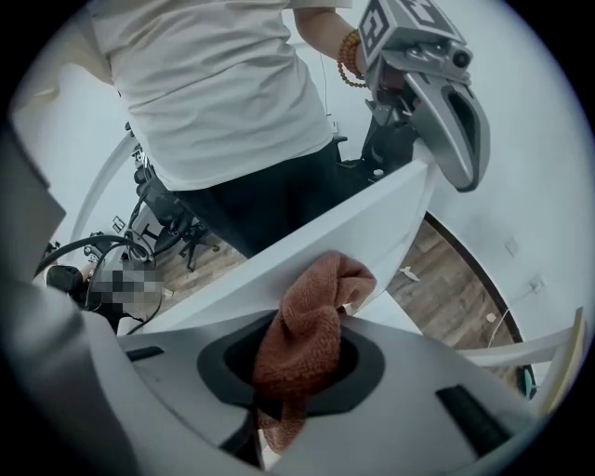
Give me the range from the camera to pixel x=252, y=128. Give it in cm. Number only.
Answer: 15.7
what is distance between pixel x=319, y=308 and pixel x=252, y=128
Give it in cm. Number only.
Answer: 21.6
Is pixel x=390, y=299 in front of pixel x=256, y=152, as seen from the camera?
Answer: no
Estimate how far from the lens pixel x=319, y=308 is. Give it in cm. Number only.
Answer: 8.5
